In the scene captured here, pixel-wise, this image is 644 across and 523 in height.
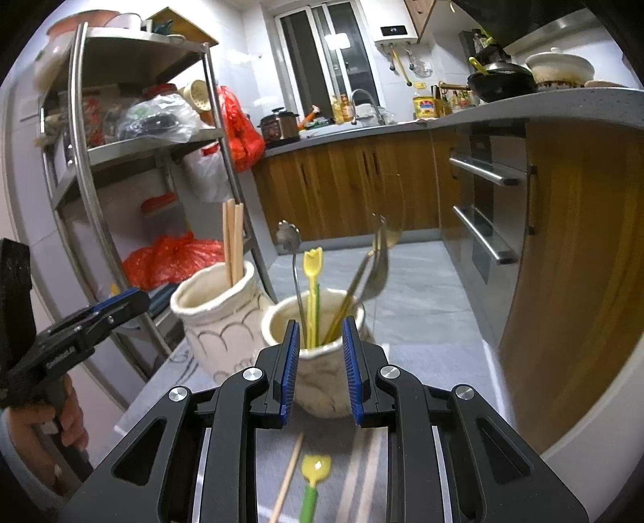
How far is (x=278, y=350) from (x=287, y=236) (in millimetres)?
136

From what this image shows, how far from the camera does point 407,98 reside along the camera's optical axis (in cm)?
155.9

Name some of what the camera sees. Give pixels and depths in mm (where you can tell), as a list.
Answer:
- bare chopstick (287,478)
- slim spoon (292,257)
- smaller pot (322,386): 164 mm

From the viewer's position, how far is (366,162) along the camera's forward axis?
1.42 metres

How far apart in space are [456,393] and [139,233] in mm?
1039

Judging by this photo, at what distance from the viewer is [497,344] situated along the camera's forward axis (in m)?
0.61

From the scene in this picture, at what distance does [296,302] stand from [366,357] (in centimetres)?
13.3

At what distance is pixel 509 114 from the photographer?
0.33m

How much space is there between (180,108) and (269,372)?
732mm

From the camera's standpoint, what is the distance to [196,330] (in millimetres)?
174

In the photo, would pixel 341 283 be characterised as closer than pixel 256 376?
No

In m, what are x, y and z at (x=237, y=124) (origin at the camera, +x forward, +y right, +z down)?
(1.240, -0.504, -0.840)

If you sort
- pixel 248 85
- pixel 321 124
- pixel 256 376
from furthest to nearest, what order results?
pixel 321 124 > pixel 248 85 > pixel 256 376

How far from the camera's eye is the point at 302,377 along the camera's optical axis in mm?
165

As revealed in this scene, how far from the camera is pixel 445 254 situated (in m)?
1.40

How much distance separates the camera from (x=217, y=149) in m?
0.92

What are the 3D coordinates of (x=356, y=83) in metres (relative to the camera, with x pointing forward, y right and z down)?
(1.704, 0.296, -1.576)

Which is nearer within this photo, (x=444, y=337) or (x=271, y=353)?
(x=271, y=353)
